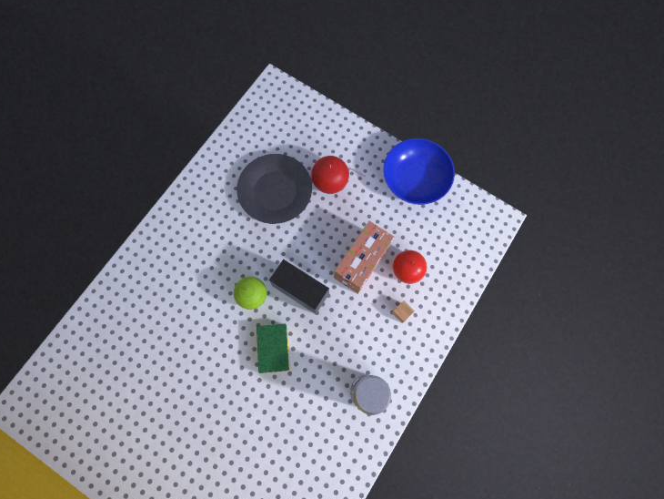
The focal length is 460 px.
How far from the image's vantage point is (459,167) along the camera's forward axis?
206.2 cm

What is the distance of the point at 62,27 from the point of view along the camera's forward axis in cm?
222.0

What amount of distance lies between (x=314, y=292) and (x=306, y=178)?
0.271 metres

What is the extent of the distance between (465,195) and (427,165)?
109mm

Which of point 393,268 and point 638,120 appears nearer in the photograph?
point 393,268

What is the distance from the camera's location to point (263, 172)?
3.370ft

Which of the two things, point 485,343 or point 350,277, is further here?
point 485,343

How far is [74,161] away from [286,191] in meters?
1.484

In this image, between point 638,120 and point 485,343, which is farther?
point 638,120

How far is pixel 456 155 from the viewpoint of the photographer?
2.077 m

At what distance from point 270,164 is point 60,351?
0.577 meters

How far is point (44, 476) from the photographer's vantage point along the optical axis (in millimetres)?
836

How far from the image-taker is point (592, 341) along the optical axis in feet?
6.141

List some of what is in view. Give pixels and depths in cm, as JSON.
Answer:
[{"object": "box", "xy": [363, 257], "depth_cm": 91.3}, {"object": "can", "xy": [370, 394], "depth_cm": 79.8}, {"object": "plate", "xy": [274, 188], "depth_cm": 102.0}, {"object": "sponge", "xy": [273, 348], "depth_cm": 91.0}]

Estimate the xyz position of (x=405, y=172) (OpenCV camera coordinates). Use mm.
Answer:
(165, -174, 1034)

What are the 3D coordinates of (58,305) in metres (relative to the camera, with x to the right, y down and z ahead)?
(-1.113, 0.227, 1.880)

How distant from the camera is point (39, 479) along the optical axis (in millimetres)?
820

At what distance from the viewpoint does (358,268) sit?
0.907 meters
